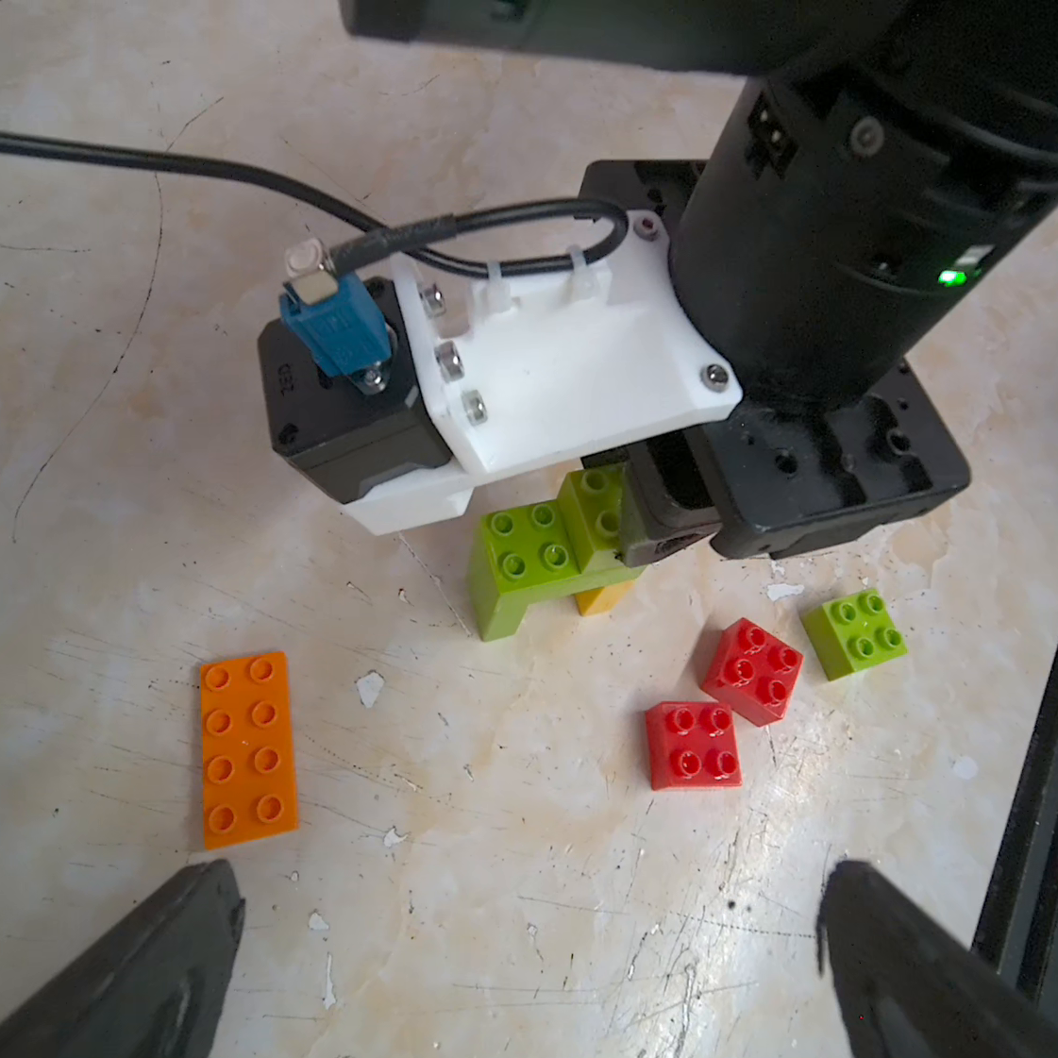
Query: If a gripper meant to grasp the leftmost of the red brick located at (752, 671) or the giraffe in the image slipped onto the other one, which did it end up grasping?
Result: the red brick
Query: Could the gripper sweep through the whole right half of the photo and hit the red brick located at (752, 671)?
Result: yes
Query: If someone looked at this image through the back of the sheet, on which side of the giraffe would they see the lime brick located at (856, 635), left or right?
Result: left
Query: If the image were rotated a full 360 degrees, which side would the lime brick located at (856, 635) be on, left or right?
Result: right
